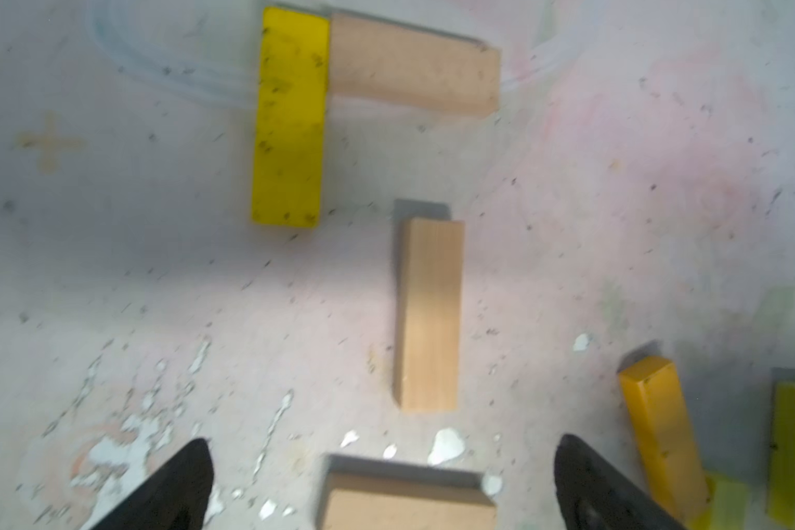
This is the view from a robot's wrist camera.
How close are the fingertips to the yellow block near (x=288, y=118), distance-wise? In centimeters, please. 12.8 cm
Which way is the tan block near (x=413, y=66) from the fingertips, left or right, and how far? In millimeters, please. 15 mm right
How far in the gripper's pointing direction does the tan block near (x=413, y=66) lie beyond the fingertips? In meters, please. 0.128 m
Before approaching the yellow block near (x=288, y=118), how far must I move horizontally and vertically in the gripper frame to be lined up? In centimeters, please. 4.3 cm left, then 6.4 cm up
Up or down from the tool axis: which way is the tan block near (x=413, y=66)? up
